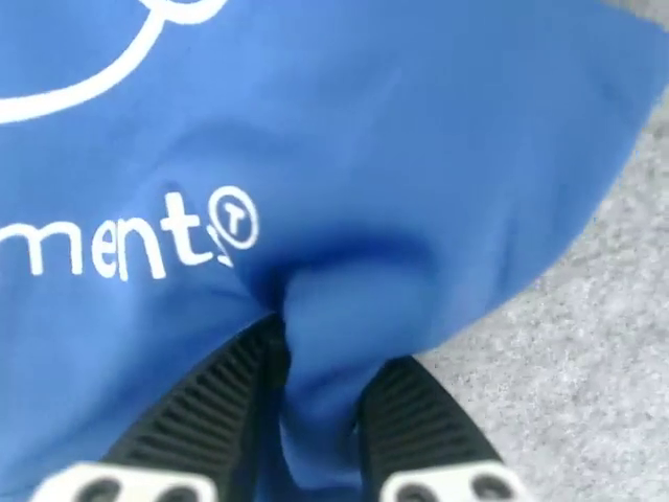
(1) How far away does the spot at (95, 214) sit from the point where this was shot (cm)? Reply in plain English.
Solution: Its depth is about 12.6 centimeters.
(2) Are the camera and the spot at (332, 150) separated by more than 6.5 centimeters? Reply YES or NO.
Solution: YES.
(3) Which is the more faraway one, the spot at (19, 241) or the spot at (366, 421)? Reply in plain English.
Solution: Farther: the spot at (19, 241)
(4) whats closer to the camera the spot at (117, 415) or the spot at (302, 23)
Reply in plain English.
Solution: The spot at (302, 23) is in front.
